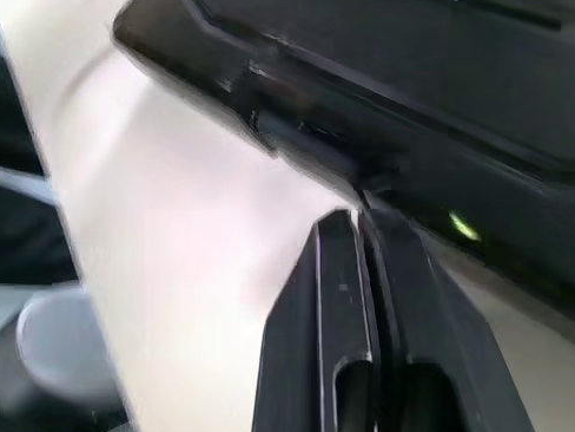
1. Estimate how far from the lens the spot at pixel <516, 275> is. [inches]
3 inches
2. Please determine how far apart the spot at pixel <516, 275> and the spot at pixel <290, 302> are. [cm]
4 centimetres
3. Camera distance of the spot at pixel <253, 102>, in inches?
4 inches
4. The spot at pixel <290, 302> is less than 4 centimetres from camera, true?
no
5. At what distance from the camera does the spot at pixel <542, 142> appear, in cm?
8 centimetres
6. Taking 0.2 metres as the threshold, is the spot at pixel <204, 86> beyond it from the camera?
no
